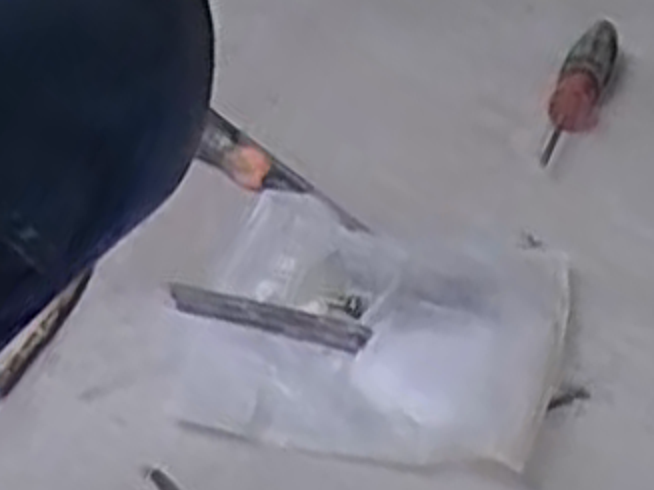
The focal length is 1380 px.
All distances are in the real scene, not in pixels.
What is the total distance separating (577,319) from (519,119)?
0.192 metres

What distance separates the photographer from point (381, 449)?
0.703 m

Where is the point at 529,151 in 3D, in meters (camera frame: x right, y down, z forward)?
(0.129, -0.060, 0.879)

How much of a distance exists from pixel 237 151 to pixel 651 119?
0.938 ft

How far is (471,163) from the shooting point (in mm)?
900

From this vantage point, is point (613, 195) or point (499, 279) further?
point (613, 195)

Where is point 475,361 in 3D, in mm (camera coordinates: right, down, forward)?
(79, 62, 731)

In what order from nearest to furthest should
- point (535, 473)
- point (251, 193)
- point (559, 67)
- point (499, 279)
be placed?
point (535, 473) → point (499, 279) → point (251, 193) → point (559, 67)

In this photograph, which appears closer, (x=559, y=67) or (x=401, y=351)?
(x=401, y=351)

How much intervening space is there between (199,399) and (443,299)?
145 millimetres

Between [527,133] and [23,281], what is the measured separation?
0.580m

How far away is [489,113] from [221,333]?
270 millimetres

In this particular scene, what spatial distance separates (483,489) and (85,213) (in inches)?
14.98

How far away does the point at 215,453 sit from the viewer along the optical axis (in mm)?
702

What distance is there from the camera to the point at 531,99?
2.989 feet

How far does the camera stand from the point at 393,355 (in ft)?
2.429

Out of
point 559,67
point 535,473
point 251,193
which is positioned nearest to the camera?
point 535,473

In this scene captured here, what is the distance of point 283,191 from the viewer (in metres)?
0.812

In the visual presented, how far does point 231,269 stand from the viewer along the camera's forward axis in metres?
0.812

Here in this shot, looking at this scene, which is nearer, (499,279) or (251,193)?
(499,279)

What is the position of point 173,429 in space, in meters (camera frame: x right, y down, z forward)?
(-0.079, 0.094, 0.710)

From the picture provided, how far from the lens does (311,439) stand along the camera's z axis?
709mm

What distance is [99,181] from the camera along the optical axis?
13.67 inches
